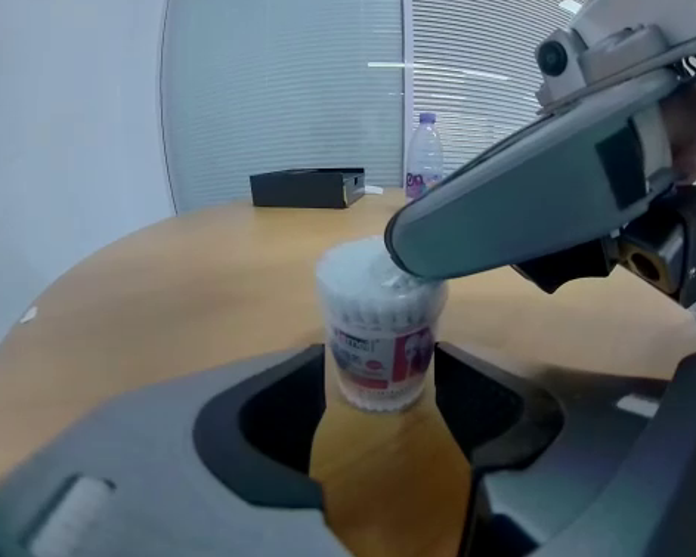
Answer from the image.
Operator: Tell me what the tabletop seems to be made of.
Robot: The tabletop seems to be made of wood or a wood-look laminate.
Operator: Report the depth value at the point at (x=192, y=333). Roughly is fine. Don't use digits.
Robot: Seventeen centimetres
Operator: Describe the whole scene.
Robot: A gripper is positioned around a clear tub of white cotton swabs on a light brown table with a curved edge. Another gray robotic part reaches in from the right, over the tub. Farther back are a black box and a clear bottle with a purple cap, in front of glass panels with blinds.
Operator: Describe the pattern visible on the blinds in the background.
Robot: The blinds have a pattern of thin, closely spaced horizontal lines.
